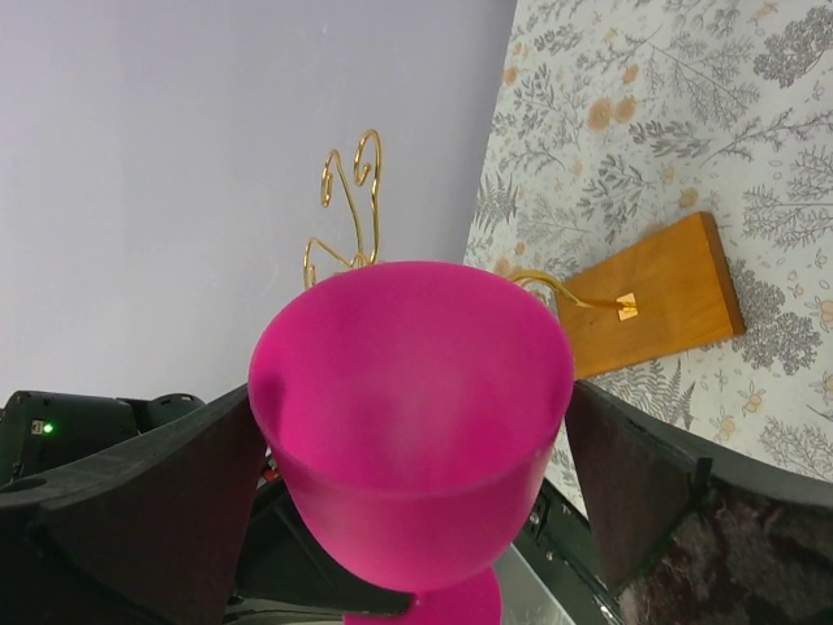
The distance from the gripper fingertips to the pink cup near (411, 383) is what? ~0.8 in.
